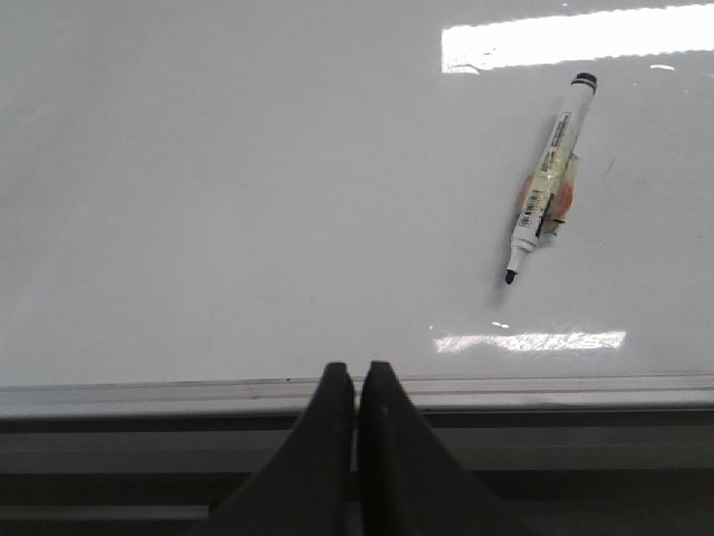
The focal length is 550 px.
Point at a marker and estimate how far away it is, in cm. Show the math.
Location: (549, 184)
Edges: (532, 249), (578, 73)
Size in pixels = √((578 − 532)² + (249 − 73)²) = 182 px
Physical size ≈ 11.2 cm
Depth = focal length × physical size ÷ size in pixels = 550 × 11.2 ÷ 182 = 33.8 cm
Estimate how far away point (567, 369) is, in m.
0.32
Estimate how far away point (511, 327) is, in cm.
32.7
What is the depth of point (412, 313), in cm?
33.3
